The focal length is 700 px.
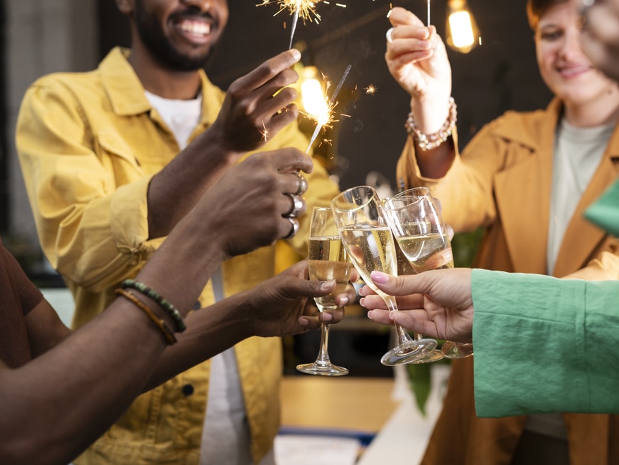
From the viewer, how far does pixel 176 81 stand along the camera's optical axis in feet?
5.37

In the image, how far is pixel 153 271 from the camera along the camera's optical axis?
2.87 ft

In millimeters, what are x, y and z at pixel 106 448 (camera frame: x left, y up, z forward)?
(432, -460, 1496)

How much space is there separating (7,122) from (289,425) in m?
3.56

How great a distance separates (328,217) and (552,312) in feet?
1.32

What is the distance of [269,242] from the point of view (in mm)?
1015

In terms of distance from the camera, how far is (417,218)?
45.6 inches

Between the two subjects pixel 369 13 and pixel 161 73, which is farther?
pixel 161 73

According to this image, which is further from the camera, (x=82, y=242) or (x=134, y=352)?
(x=82, y=242)

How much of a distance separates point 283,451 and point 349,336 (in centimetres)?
228

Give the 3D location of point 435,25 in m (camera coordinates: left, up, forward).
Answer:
(-0.21, 0.34, 1.15)

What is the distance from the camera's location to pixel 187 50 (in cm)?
150

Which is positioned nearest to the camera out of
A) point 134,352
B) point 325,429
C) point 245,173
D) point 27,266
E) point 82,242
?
point 134,352

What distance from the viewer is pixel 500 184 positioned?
1519 millimetres

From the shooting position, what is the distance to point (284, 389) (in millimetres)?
3328

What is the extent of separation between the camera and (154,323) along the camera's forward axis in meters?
0.85

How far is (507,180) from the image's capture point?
1.51 meters

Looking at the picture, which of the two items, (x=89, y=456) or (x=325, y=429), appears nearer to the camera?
(x=89, y=456)

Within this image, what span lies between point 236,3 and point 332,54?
0.26 metres

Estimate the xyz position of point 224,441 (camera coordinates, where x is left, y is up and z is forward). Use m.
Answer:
(0.19, -0.47, 1.57)

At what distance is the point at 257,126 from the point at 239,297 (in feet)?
1.07

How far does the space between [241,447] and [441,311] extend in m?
0.66

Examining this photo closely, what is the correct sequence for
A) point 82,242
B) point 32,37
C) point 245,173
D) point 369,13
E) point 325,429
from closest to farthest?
point 245,173
point 369,13
point 82,242
point 325,429
point 32,37
